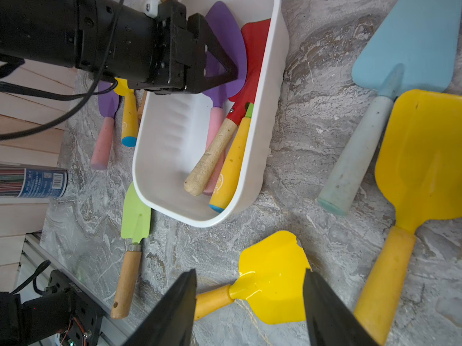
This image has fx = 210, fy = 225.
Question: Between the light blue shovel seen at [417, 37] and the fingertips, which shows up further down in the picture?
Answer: The fingertips are further down in the picture.

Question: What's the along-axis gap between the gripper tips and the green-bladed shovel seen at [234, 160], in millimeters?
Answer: About 140 mm along the axis.

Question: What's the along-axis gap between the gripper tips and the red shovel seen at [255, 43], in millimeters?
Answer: About 221 mm along the axis.

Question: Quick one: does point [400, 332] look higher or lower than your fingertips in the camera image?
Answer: Point [400, 332] is lower in the camera image.

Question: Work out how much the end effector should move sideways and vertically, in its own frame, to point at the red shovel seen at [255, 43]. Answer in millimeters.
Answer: Shift 3 mm right and 96 mm up.

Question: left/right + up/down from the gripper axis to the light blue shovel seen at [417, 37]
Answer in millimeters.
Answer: Move 142 mm right and 98 mm up.

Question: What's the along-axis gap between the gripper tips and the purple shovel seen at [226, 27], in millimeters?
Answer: About 237 mm along the axis.

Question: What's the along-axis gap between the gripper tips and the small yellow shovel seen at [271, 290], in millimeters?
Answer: About 75 mm along the axis.

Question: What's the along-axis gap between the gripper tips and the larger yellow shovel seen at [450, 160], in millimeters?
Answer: About 81 mm along the axis.

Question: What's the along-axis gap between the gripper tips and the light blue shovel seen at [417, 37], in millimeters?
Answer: About 145 mm along the axis.

